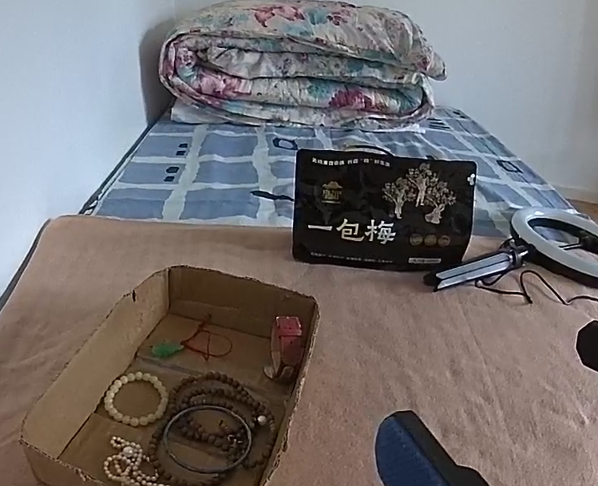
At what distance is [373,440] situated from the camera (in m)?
0.40

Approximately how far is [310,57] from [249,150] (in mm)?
334

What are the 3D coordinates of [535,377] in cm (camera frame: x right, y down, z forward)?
(27.1, 13.9, 49.0)

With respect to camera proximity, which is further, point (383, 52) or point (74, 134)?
point (383, 52)

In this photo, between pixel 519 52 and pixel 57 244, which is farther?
pixel 519 52

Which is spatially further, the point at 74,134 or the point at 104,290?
the point at 74,134

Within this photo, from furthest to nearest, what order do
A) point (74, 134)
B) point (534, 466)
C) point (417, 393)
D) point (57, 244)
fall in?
point (74, 134), point (57, 244), point (417, 393), point (534, 466)

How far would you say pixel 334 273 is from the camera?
0.64 metres

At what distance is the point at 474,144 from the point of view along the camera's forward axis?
1.34 meters

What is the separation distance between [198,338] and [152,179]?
51.1cm

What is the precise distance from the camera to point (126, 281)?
22.37 inches

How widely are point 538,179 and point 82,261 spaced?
3.512 ft

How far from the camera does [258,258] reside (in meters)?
0.65

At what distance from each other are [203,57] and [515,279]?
904 millimetres

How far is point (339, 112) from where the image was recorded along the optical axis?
4.243 ft

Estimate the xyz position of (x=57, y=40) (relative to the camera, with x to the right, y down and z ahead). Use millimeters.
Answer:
(-347, -317, 636)

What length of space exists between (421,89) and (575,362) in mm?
917

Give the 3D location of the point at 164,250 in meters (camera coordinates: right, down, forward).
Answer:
(-0.179, 0.009, 0.639)

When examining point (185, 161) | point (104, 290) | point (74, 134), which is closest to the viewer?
point (104, 290)

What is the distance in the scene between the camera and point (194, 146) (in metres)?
1.09

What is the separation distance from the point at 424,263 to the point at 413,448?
569 millimetres

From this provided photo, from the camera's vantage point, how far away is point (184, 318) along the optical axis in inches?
20.11

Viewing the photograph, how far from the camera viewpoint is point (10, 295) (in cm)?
51.0
